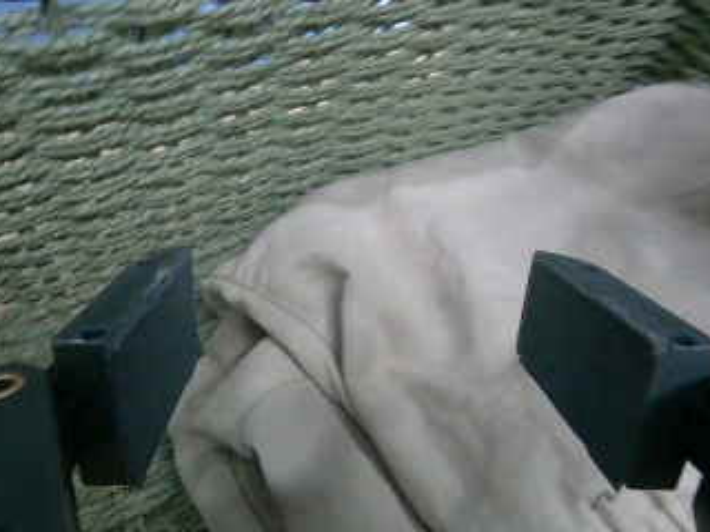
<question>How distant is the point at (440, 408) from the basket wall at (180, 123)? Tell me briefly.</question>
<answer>11.9 cm</answer>
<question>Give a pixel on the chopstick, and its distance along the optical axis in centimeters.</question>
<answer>I don't see the chopstick anywhere in the frame.</answer>
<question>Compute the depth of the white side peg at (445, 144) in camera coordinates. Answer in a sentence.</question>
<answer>I don't see a white side peg.</answer>
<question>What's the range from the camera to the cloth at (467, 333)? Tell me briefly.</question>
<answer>Around 15.8 cm.</answer>
